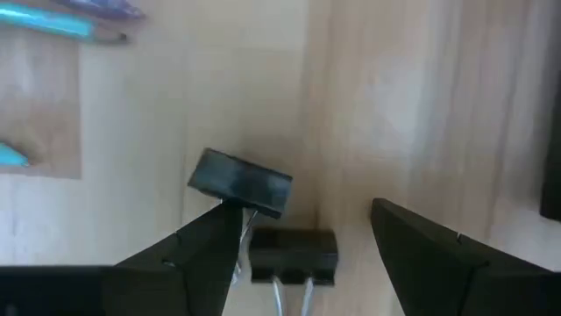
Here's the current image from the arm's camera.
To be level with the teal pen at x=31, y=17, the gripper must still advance 1.9 cm.
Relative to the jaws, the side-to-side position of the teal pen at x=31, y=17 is 10.2 cm to the left.
